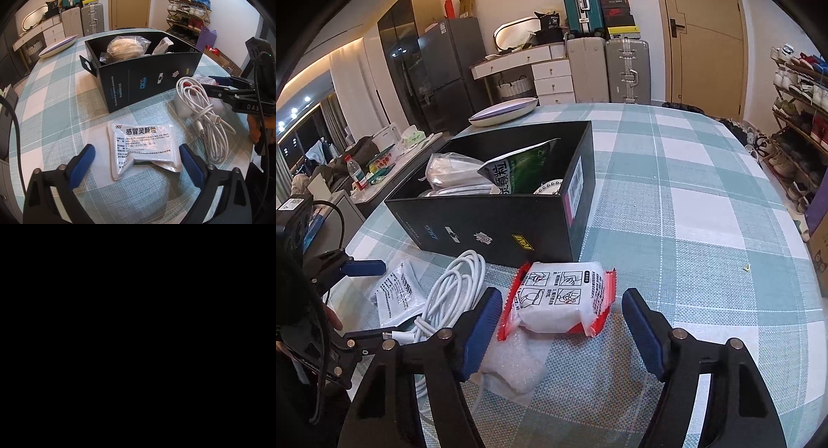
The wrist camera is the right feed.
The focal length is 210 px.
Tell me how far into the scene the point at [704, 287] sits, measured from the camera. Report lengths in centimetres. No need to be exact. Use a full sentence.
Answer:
The point at [704, 287] is at a depth of 13 cm.
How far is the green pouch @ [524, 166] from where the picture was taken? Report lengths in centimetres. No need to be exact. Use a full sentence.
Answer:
The depth of the green pouch @ [524, 166] is 16 cm.
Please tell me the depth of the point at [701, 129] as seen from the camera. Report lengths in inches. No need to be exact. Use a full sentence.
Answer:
The point at [701, 129] sits 13 in from the camera.
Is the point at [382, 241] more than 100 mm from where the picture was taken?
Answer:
Yes
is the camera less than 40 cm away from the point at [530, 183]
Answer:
Yes
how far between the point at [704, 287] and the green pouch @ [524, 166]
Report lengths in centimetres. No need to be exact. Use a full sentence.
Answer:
The green pouch @ [524, 166] lies at a distance from the point at [704, 287] of about 17 cm.
